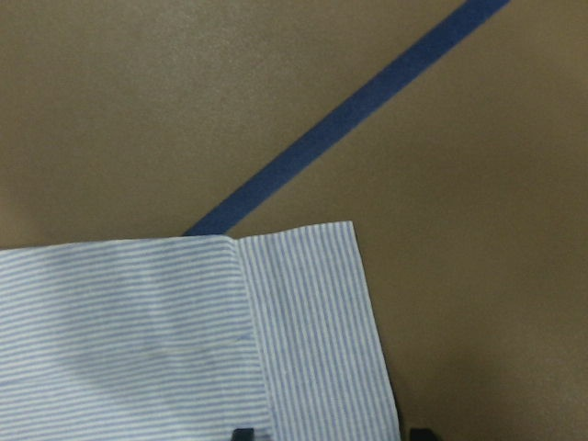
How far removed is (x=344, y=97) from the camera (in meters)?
0.161

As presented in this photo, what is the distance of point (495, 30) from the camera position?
0.509 feet

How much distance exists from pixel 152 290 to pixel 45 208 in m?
0.058

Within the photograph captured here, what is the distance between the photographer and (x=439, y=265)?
15.7 cm

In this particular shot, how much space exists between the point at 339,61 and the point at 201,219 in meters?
0.081

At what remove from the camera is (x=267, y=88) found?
0.164 meters

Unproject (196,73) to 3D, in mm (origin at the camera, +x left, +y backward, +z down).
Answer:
(39, -167, -57)

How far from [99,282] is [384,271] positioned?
112 mm

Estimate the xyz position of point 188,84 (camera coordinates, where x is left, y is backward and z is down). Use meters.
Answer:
(0.042, -0.167, -0.053)

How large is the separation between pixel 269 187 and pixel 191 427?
0.096 metres

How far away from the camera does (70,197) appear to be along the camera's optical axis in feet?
0.567

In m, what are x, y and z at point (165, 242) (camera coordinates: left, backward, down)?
(0.050, -0.164, 0.009)

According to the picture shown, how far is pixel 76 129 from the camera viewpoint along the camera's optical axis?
0.566 ft

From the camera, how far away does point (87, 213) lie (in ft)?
0.565

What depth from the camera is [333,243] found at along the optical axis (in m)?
0.158

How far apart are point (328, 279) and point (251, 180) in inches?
1.90

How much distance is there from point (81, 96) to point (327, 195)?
0.108 metres

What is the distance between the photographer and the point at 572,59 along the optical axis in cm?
15.2
